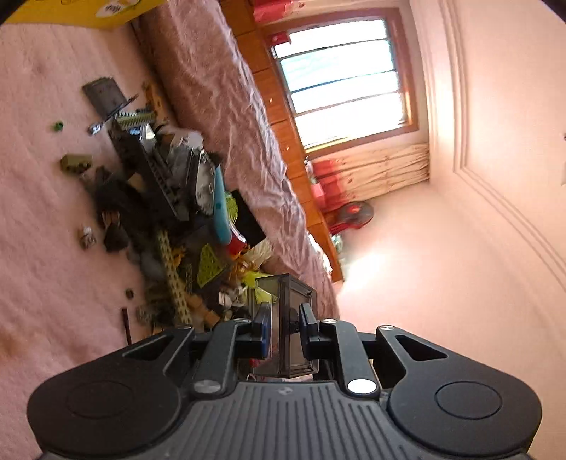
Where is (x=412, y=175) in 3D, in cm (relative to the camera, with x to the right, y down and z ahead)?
(174.8, -98.5, 323.6)

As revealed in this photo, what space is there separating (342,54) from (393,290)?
2.61 meters

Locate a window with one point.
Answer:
[342,70]

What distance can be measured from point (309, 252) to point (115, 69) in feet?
2.53

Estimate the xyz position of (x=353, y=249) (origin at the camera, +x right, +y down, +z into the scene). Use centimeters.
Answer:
(77.1, 2.4, 293.4)

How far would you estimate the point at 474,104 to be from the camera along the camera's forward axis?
1.94 m

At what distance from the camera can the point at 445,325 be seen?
1.99m

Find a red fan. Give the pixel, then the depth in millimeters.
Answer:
[353,214], 2946 millimeters

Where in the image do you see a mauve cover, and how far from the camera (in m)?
[226, 117], 0.460 m

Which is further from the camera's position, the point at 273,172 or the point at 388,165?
the point at 388,165

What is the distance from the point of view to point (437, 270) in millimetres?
2391

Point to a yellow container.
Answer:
(80, 12)

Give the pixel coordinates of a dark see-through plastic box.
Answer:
(288,310)

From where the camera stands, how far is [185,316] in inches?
8.31

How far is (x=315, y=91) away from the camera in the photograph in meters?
2.58

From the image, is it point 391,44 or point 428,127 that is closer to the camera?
point 391,44

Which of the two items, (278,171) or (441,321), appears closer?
(278,171)

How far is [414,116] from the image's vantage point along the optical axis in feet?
9.16

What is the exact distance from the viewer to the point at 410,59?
7.575 ft

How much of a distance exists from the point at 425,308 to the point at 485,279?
78.5cm

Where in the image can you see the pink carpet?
[42, 247]

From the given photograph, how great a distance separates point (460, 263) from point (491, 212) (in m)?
0.71

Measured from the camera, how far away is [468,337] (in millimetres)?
1831
